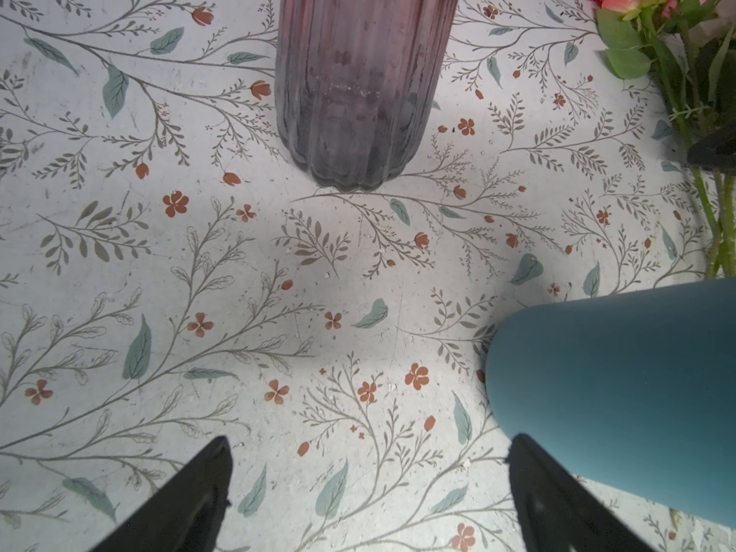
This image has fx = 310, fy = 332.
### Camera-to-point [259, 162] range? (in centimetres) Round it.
I'd say 22 centimeters.

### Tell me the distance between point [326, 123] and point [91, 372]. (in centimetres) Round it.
approx 19 centimeters

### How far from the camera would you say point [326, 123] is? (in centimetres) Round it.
About 17 centimeters.

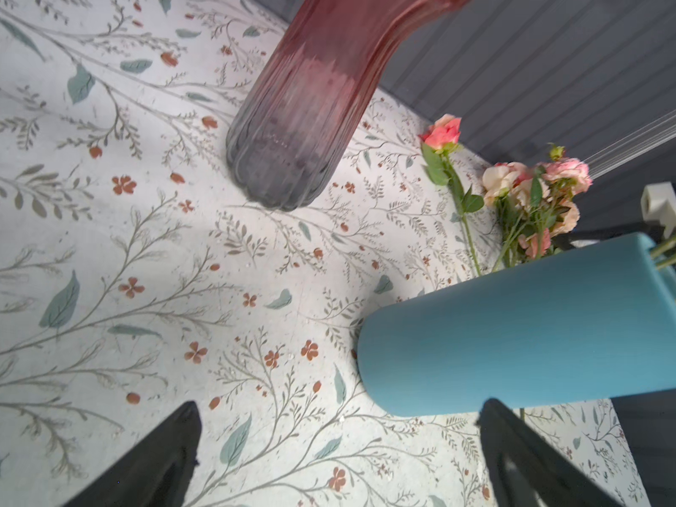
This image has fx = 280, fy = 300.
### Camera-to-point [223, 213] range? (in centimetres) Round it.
I'd say 26 centimeters.

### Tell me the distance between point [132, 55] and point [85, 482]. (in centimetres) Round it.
approx 32 centimeters

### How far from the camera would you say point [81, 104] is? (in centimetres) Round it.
About 23 centimeters.

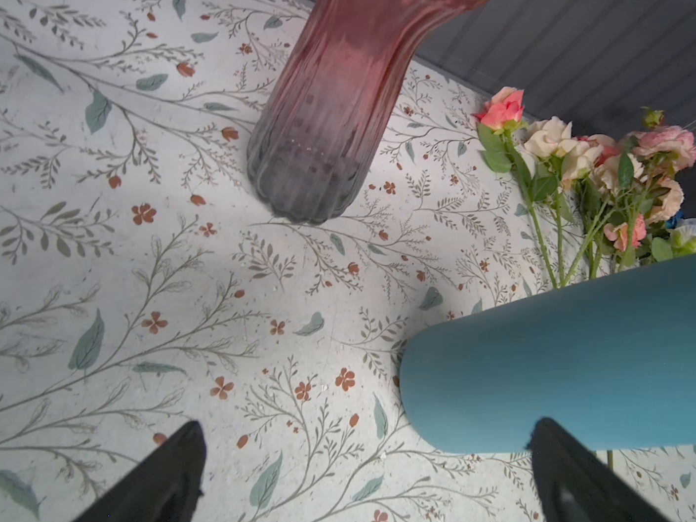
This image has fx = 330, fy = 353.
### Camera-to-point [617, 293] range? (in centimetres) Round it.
I'd say 15 centimeters.

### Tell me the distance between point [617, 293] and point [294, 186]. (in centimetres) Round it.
approx 21 centimeters

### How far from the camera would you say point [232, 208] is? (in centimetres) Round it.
About 29 centimeters.

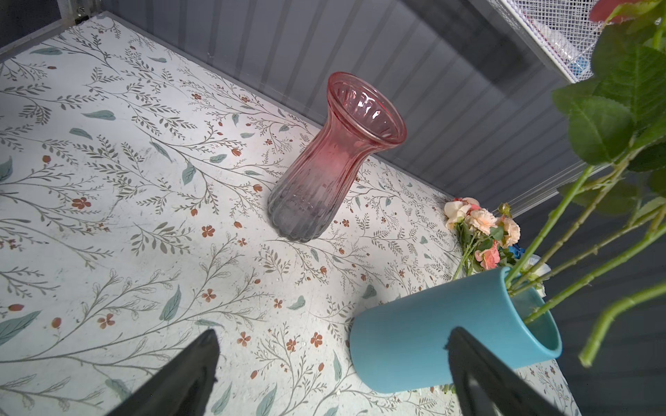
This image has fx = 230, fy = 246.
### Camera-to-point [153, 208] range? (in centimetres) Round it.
I'd say 29 centimeters.

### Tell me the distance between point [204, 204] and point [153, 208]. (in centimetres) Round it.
approx 6 centimeters

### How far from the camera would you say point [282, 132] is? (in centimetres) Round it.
About 49 centimeters.

